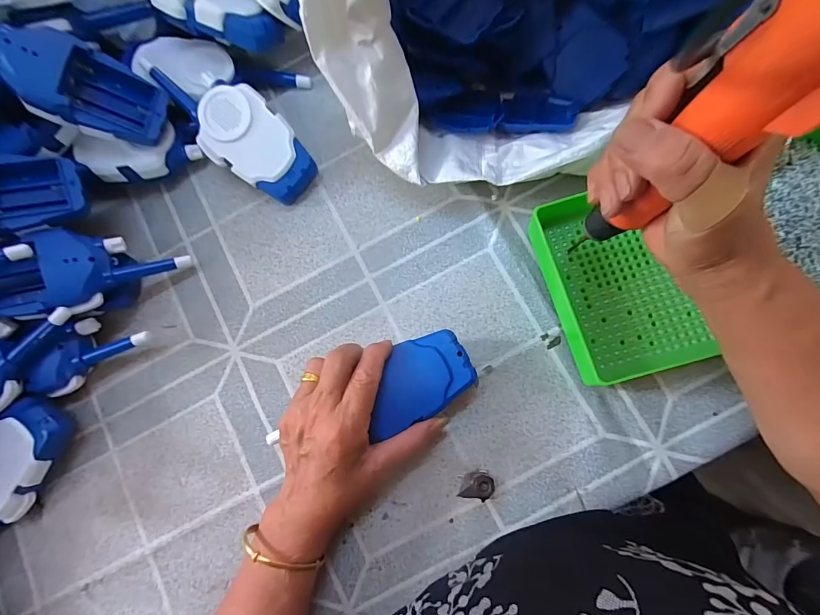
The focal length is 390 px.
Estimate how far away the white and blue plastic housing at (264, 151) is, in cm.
33.3
